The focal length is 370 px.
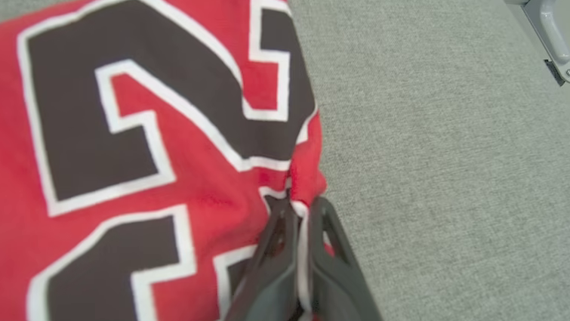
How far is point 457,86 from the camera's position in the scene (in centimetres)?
19.6

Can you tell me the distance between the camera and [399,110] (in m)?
0.18

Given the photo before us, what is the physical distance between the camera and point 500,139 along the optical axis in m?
0.19

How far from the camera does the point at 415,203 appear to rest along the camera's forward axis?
0.16 metres

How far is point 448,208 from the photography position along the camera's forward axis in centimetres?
16.3

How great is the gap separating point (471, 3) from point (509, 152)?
0.352 ft

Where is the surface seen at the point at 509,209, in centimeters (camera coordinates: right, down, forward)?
(10.5, 2.3, 17.2)

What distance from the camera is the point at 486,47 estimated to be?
0.712 ft

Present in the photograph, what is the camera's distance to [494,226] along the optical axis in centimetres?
16.6

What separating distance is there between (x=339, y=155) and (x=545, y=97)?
0.14 meters

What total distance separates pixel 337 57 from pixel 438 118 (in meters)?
0.06

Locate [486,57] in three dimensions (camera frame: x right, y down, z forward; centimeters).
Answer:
(11.5, -5.8, 21.2)

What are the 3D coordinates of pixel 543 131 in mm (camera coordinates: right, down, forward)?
(140, -15, 199)

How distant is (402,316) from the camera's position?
13.8 centimetres

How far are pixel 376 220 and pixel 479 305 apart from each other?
0.180 feet

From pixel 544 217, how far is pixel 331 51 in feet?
0.43

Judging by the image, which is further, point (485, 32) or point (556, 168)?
point (485, 32)

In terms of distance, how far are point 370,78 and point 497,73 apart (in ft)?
0.27

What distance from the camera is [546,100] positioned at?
21.1 centimetres
